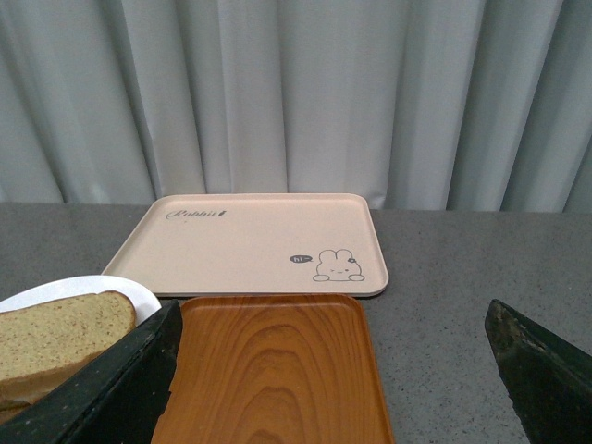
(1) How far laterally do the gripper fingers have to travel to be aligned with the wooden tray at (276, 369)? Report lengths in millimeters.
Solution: 29 to the left
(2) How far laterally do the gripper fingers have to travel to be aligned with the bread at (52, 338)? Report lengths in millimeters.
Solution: 224 to the left
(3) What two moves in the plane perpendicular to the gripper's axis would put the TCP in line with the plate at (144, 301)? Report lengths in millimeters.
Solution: 180 to the left / 211 down
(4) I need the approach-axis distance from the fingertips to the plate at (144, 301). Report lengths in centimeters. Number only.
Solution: 24.0
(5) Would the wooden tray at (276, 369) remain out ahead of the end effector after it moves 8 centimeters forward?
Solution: Yes
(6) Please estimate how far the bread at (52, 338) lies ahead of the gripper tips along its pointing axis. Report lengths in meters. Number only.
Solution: 0.152
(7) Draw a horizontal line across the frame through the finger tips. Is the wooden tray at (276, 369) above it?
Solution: No
